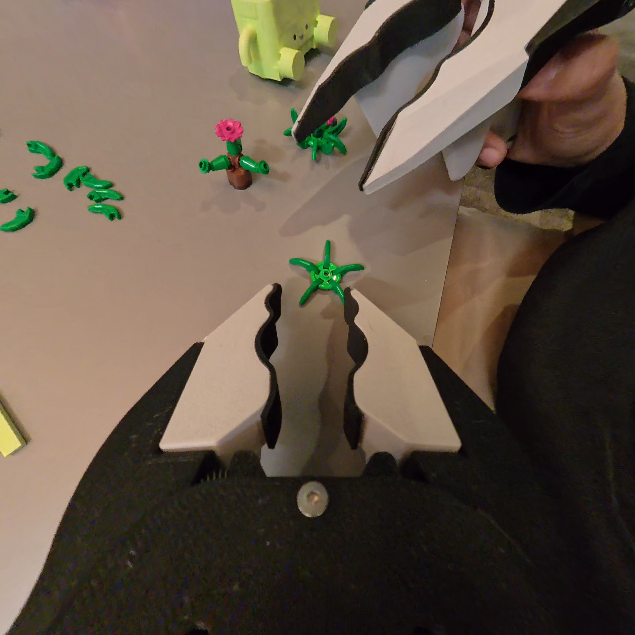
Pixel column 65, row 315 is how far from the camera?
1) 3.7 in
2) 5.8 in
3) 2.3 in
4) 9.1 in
2
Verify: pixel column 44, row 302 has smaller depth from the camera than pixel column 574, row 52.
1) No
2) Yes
1
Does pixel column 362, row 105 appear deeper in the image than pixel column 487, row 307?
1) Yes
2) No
2
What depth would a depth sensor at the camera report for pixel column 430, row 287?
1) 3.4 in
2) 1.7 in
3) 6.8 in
3
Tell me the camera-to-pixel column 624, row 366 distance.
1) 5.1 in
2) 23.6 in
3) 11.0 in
1
